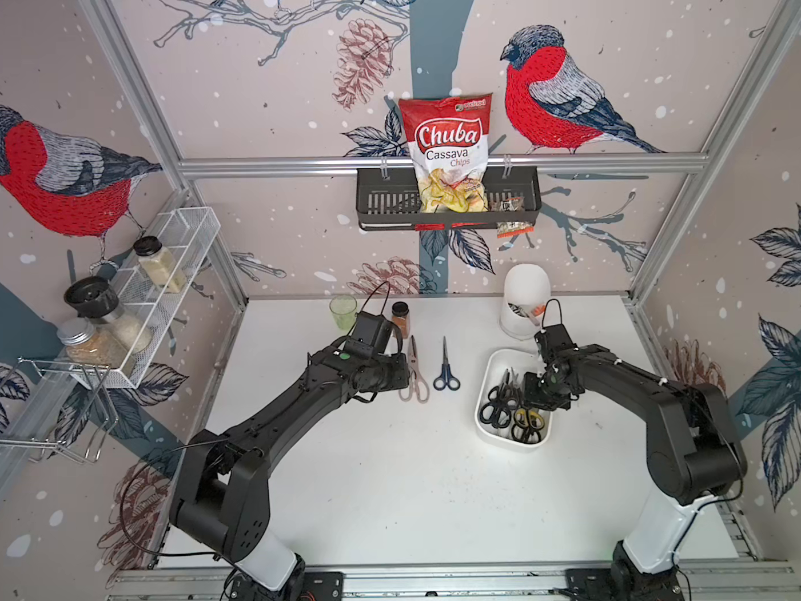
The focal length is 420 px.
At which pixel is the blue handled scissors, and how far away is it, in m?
(446, 379), 1.037 m
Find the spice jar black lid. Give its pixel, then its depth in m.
(154, 258), 0.742 m
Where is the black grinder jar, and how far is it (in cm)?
(125, 326), 68.1 cm
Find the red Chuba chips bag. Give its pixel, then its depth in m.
(448, 140), 0.824 m
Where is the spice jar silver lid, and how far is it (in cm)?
(110, 353), 63.5 cm
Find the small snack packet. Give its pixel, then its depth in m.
(503, 229), 0.910 m
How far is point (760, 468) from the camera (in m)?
0.837
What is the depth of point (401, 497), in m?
0.868
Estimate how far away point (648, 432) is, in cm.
53.3
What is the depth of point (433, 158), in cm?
84.4
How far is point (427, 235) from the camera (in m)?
1.154
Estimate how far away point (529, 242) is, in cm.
117.4
